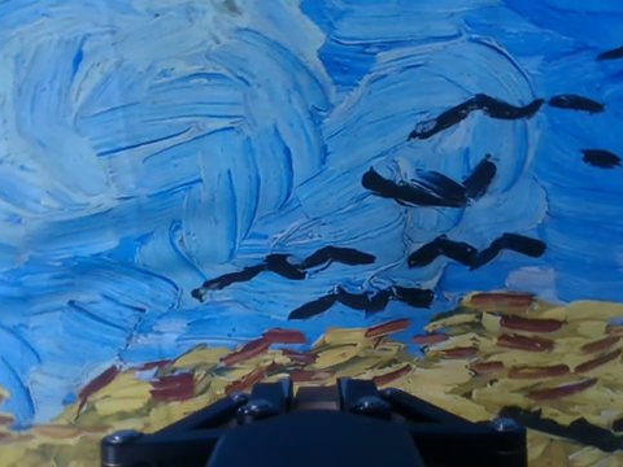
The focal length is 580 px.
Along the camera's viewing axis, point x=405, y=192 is 0.31 m out.
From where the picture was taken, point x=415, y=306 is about 0.32 m away.
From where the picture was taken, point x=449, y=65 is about 0.31 m away.
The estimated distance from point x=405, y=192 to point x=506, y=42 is 0.09 m.
